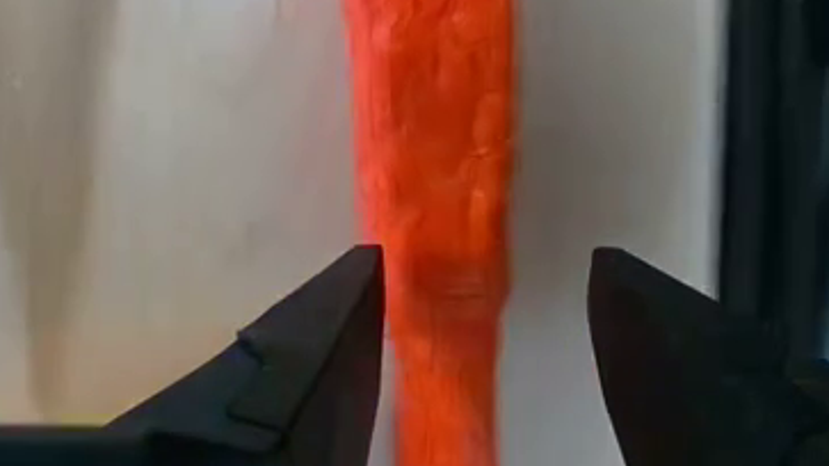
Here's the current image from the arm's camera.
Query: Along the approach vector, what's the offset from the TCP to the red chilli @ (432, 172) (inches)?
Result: 0.4 in
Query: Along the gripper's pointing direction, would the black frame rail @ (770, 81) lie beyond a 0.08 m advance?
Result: no
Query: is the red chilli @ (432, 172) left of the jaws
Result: yes
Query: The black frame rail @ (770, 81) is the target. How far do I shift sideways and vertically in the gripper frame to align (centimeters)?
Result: 5.2 cm right, 2.2 cm up
